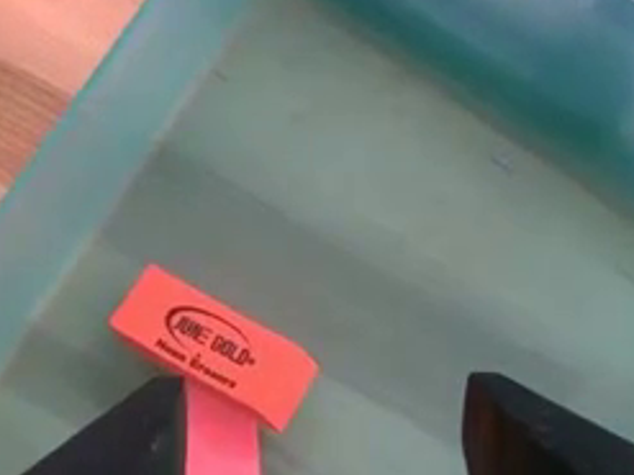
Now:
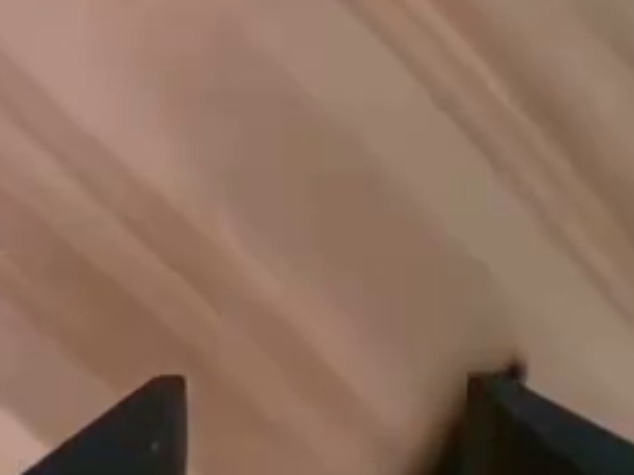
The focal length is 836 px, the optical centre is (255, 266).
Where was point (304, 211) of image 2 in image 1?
out of view
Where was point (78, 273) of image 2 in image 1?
out of view
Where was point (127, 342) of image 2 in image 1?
out of view
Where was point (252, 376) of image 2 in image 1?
out of view
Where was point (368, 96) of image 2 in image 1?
out of view
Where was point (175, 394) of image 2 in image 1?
on the gripper
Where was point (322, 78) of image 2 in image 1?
out of view
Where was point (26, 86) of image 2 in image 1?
out of view
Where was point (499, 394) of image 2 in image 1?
on the gripper
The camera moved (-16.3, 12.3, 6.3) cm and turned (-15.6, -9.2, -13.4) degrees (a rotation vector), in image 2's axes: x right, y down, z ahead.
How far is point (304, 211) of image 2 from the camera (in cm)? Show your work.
Same point in image 1: out of view, so can't triangulate
Estimated depth ≈ 16.8 cm
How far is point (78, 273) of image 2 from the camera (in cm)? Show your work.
Same point in image 1: out of view, so can't triangulate
Estimated depth ≈ 16.8 cm
